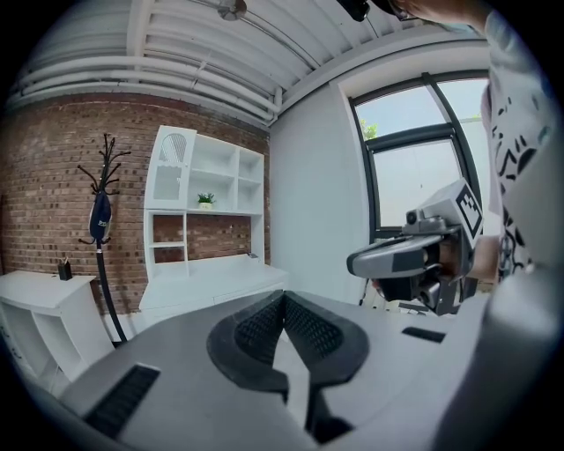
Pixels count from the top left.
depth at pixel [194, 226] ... 1140mm
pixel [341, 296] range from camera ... 1064mm
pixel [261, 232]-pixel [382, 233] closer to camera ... Pixel [382, 233]
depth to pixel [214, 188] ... 1215mm
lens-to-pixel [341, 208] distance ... 1081mm
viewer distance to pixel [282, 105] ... 1402mm
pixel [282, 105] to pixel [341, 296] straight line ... 2304mm
